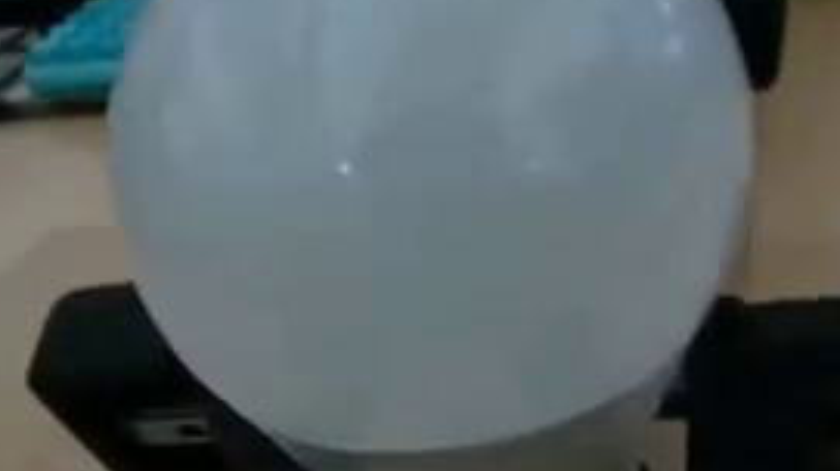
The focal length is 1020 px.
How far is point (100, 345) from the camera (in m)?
0.186
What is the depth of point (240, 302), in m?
0.080
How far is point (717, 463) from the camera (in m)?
0.146
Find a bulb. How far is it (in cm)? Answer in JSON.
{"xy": [429, 103], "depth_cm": 7.4}
